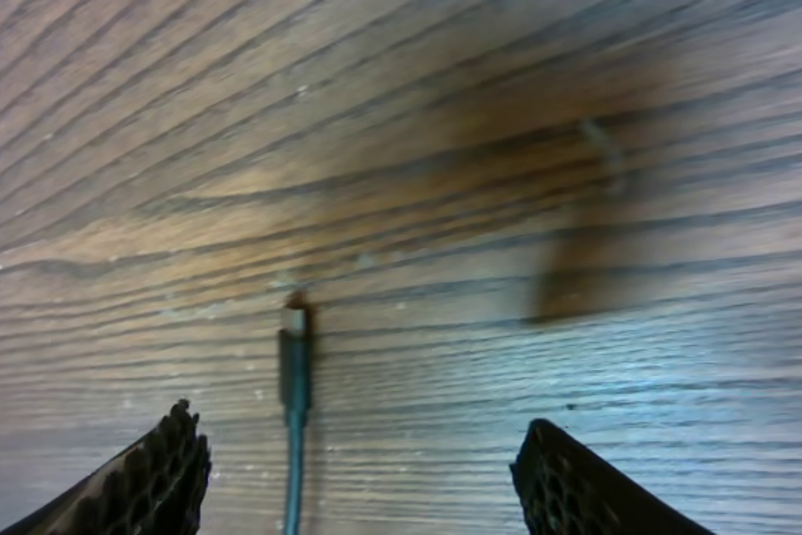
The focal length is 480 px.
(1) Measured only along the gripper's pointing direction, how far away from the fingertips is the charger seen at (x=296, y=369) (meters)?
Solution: 0.040
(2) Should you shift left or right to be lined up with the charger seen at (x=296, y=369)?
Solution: left
